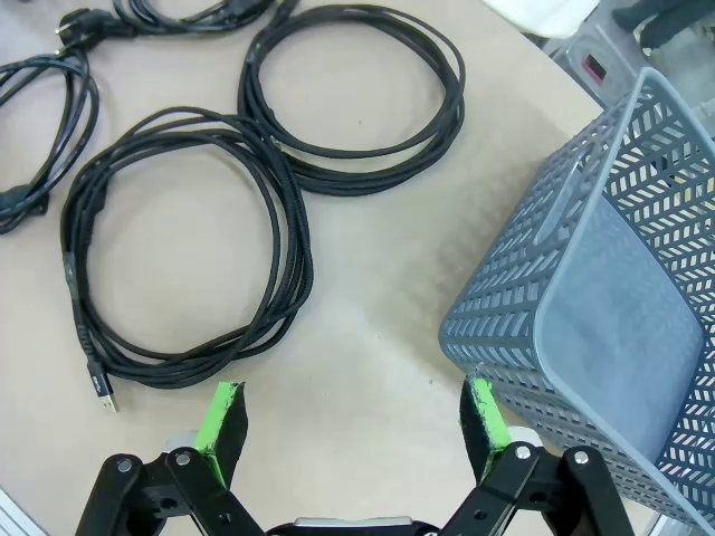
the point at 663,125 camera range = 21 centimetres
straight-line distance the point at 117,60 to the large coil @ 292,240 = 21 centimetres
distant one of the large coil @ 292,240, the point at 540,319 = the large coil @ 292,240
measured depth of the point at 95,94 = 22 centimetres
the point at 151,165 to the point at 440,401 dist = 25 centimetres
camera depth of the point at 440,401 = 26 centimetres
